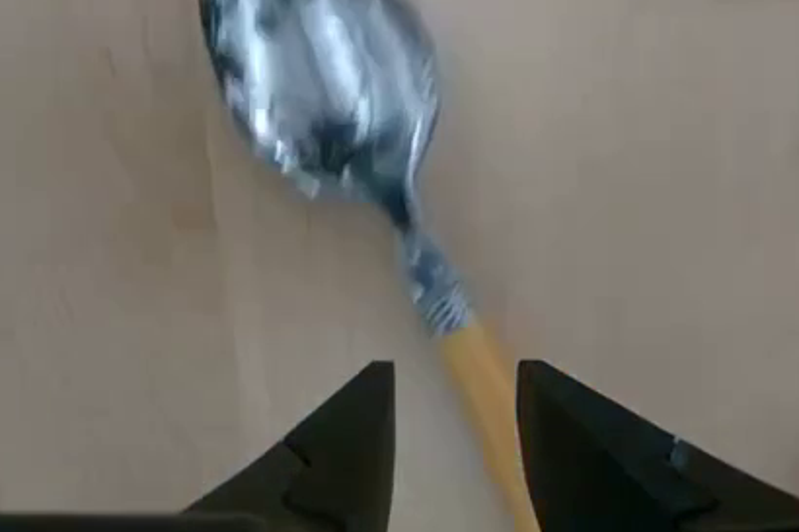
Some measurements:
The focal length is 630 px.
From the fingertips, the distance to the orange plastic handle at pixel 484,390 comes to 50 mm.
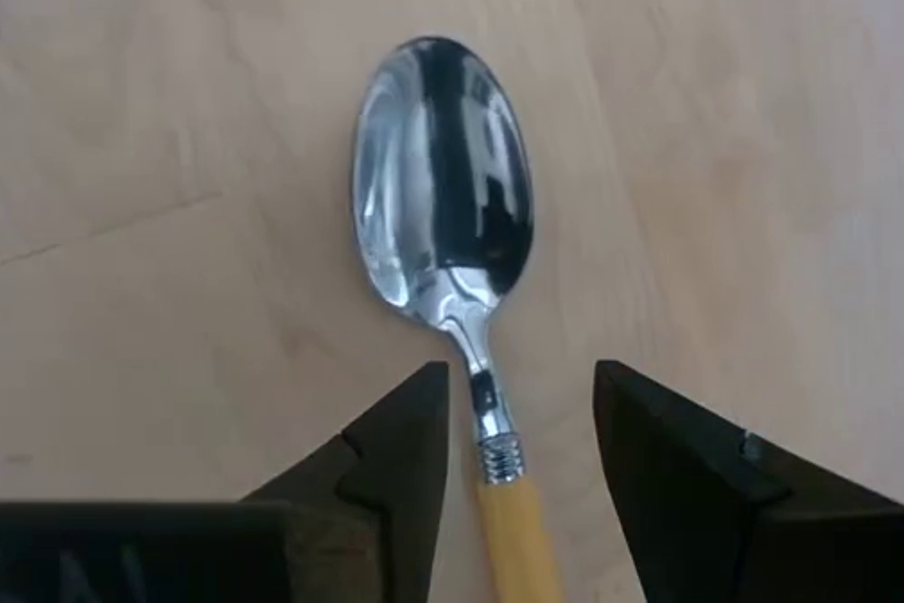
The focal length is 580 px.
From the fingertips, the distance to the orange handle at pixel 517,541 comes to 50 mm.
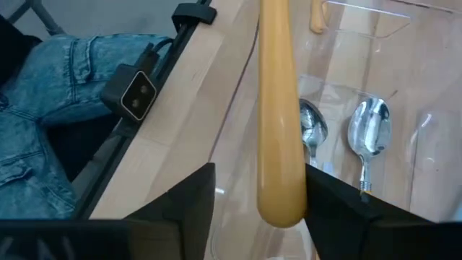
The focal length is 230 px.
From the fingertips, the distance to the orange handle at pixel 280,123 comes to 28 mm.
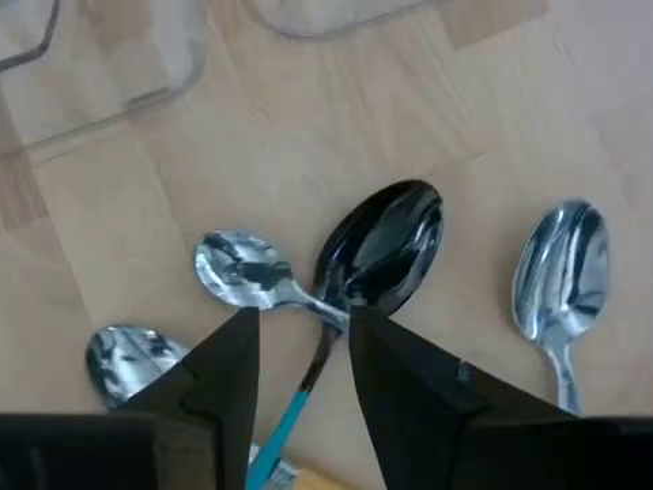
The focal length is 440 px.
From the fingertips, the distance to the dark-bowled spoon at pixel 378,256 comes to 65 mm.
